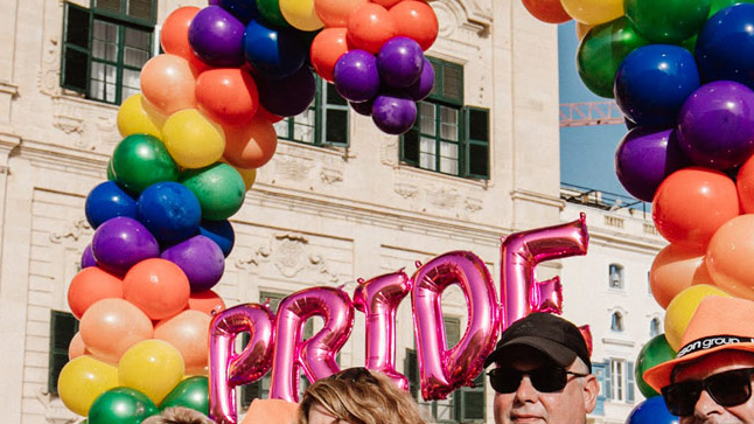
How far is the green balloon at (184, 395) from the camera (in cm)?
661.3
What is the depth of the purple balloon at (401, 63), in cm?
629.3
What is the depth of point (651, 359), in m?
4.629
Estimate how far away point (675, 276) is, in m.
4.613
